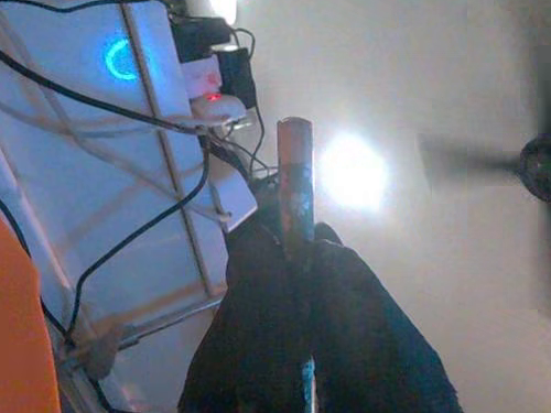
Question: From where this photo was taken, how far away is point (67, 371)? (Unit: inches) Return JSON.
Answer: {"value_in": 21.0}

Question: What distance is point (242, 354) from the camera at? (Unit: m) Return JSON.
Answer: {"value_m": 0.064}

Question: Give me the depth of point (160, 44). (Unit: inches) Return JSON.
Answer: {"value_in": 18.5}

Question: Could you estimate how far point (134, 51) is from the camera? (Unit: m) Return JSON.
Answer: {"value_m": 0.465}

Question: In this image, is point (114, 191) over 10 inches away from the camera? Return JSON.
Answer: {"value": true}

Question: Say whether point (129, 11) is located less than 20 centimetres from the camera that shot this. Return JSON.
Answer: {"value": false}

